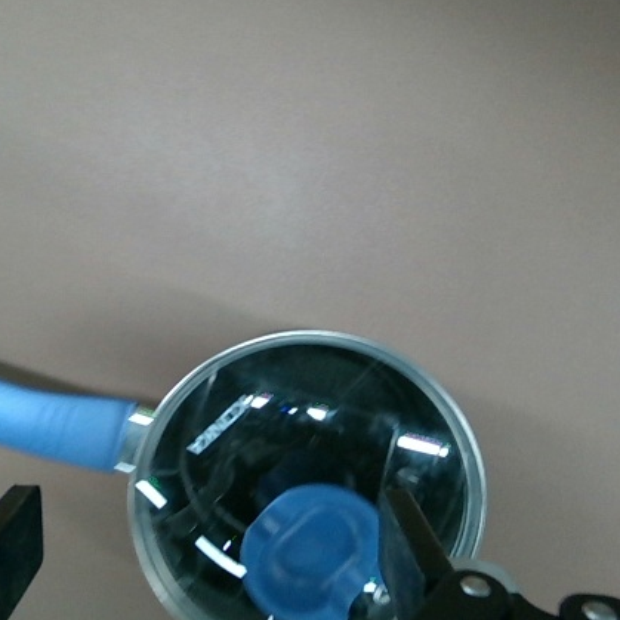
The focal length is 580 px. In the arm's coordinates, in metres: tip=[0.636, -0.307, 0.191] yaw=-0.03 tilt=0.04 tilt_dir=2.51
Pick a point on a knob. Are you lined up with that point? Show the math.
Knob: at (317, 558)
Spot straight below the gripper: (236, 391)
Error right in the image: about 0.036 m
Error up in the image: about -0.055 m
Image right, in the arm's axes = (cos(yaw), sin(yaw)) = (cos(-0.03), sin(-0.03)) = (1.000, -0.030)
Image up, in the arm's axes = (-sin(yaw), cos(yaw)) = (0.030, 1.000)
Move = error right * image right + error up * image up = 0.036 * (1.000, -0.030) + (-0.055) * (0.030, 1.000) = (0.034, -0.056) m
Goal = tip + move = (0.636, -0.307) + (0.034, -0.056) = (0.670, -0.363) m
Distance to move = sqrt(0.034^2 + (-0.056)^2) = 0.066 m
Lined up (within 0.02 m)? 0.066 >= 0.02, so no
